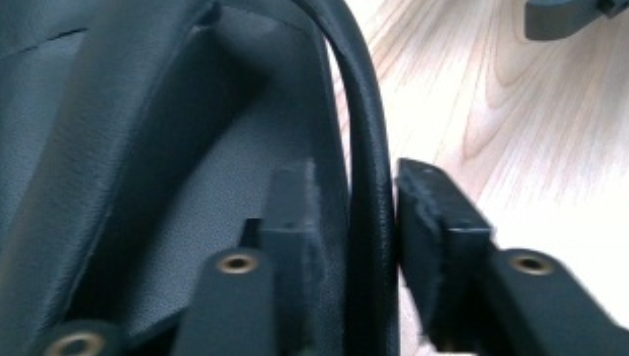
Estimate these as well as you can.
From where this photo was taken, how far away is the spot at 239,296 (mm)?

65

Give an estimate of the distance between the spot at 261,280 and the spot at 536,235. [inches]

5.7

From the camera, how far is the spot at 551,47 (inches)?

8.5

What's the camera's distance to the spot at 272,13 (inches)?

6.5

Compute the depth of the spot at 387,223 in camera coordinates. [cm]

9.7

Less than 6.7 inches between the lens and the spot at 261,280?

Yes

